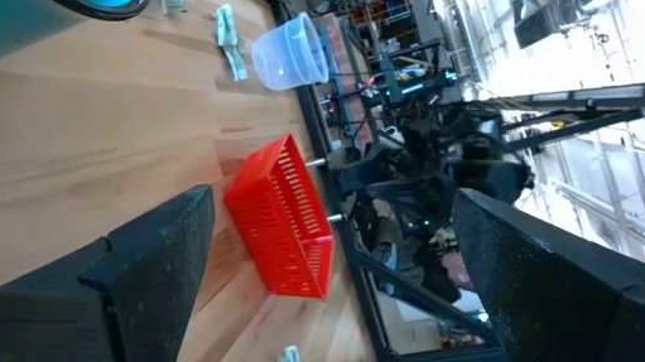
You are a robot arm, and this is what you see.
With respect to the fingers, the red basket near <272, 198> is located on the left.
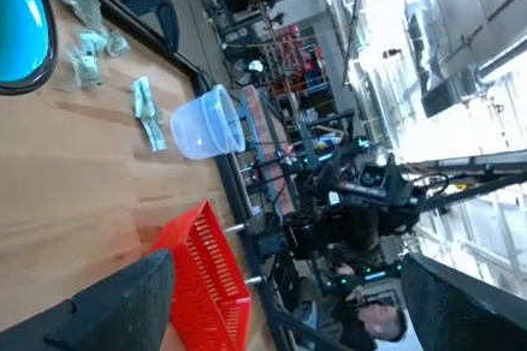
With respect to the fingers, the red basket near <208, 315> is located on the left.
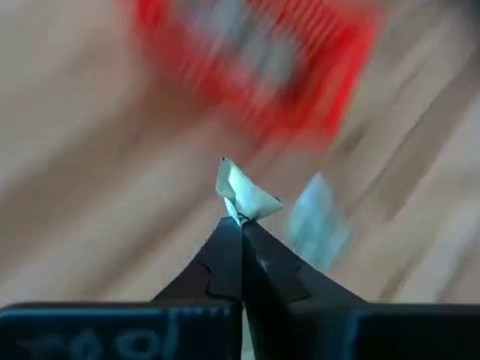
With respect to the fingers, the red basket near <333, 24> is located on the right.
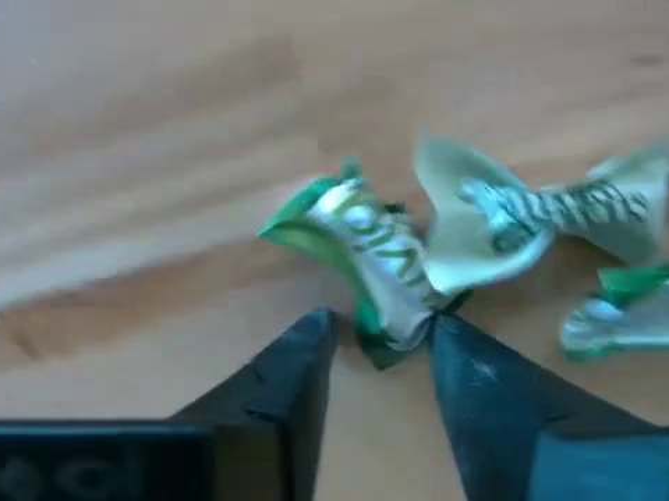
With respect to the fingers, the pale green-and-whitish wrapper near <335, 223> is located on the left.
